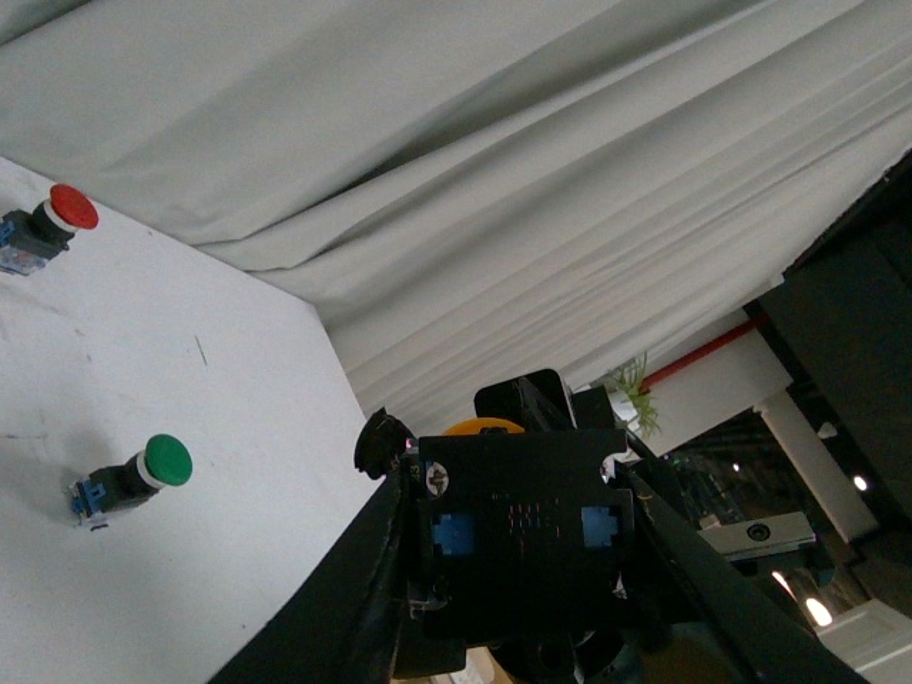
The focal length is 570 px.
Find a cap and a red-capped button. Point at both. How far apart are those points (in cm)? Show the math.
Cap: at (168, 463), depth ~ 37.8 cm
Red-capped button: at (71, 205), depth ~ 41.9 cm
Gap across the image ~ 20.6 cm
Depth gap = 41.9 - 37.8 = 4.1 cm
Total distance = sqrt(gap across the image**2 + depth gap**2) = sqrt(20.6**2 + 4.1**2) = 21.0 cm
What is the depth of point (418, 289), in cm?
102.3
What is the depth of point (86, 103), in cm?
45.6
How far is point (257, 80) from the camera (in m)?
0.505
